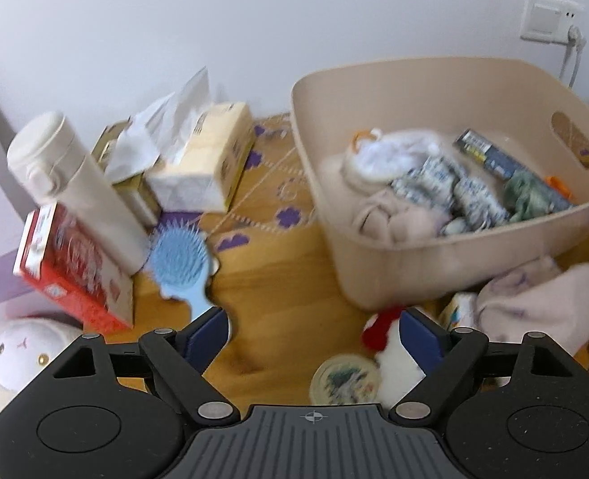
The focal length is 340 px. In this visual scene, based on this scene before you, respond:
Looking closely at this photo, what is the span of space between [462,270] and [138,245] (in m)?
0.30

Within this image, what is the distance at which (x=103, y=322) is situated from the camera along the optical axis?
0.28 m

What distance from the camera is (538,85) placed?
0.974 feet

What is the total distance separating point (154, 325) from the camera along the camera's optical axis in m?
0.31

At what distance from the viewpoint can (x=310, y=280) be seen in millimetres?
312

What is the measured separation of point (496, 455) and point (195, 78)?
1.271 ft

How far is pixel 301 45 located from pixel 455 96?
0.715 feet

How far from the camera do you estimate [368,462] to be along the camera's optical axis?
4.8 centimetres

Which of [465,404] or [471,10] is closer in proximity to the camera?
[465,404]

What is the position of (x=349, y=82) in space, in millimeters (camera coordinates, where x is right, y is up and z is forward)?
(53, 157, 308)

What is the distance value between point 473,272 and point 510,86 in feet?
0.87

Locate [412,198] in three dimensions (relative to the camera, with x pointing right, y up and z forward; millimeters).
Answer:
(94, 33, 257)

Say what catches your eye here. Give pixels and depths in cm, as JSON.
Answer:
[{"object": "tissue pack", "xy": [204, 163], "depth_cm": 32.2}, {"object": "red cap", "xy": [380, 329], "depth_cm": 23.6}, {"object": "beige plastic bin", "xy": [464, 253], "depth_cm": 18.9}, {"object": "wooden worktop", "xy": [280, 312], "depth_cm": 29.9}, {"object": "white flask", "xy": [78, 190], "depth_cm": 24.0}, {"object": "round tin", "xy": [345, 379], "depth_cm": 23.7}]

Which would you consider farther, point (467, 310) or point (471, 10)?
point (471, 10)

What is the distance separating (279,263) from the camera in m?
0.33

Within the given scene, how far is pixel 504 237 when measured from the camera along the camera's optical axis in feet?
0.59

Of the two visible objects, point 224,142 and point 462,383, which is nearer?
point 462,383

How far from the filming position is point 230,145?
1.146ft
